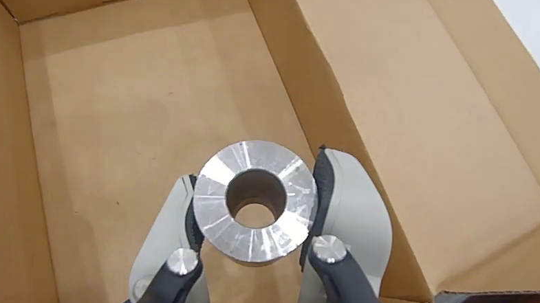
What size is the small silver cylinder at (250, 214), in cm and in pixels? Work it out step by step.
Physical size ≈ 4.2 cm
Opposite edges: (235, 260), (274, 143)
Apparent size = √((274 - 235)² + (260 - 143)²) = 123 px
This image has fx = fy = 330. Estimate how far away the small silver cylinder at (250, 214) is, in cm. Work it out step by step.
Distance from the camera = focal length × physical size / apparent size = 330 × 4.2 / 123 = 11.3 cm
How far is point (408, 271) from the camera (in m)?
0.187
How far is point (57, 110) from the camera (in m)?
0.256
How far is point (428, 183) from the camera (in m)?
0.207
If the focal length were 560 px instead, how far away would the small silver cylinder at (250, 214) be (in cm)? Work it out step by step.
Distance from the camera = focal length × physical size / apparent size = 560 × 4.2 / 123 = 19.1 cm
